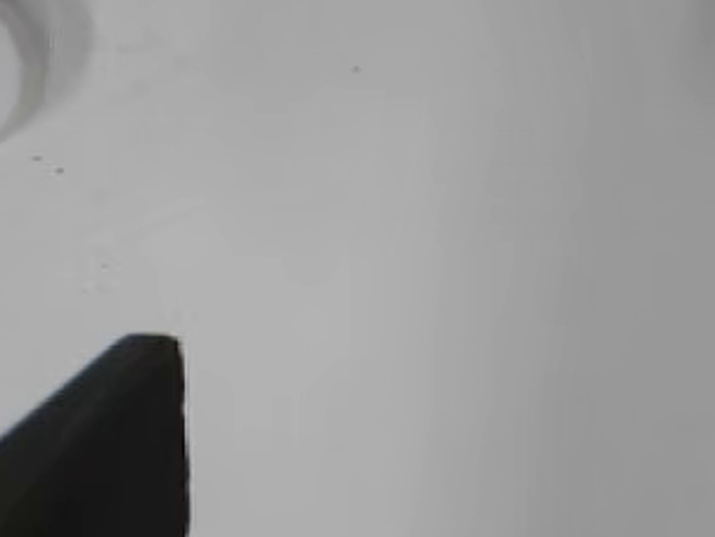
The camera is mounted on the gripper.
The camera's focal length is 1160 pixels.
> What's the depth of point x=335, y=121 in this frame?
That's 21.2cm.
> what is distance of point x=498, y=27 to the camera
It's about 20.6cm away.
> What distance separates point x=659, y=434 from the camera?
23.0cm, roughly.
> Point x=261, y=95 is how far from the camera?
About 21.1cm.
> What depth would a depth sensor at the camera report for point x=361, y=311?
Its depth is about 22.4cm.
